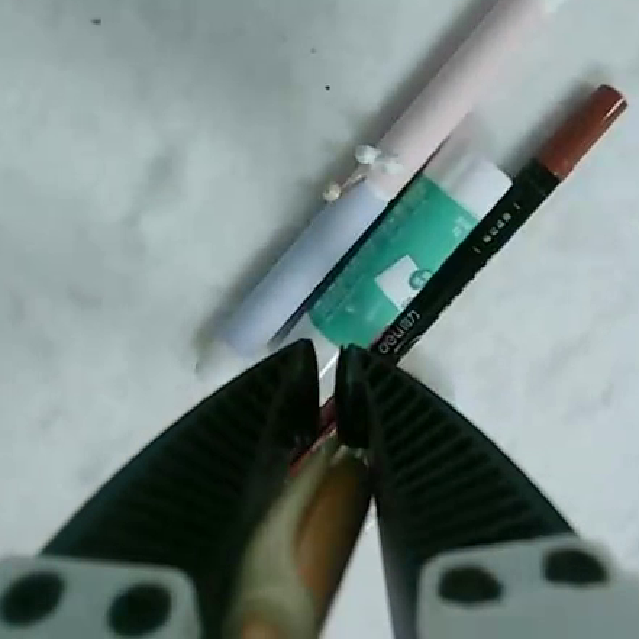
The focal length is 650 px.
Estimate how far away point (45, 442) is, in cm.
18.8
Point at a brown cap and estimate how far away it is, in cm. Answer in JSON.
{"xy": [586, 125], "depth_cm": 16.2}
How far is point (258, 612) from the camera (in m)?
0.088
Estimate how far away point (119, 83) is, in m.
0.156
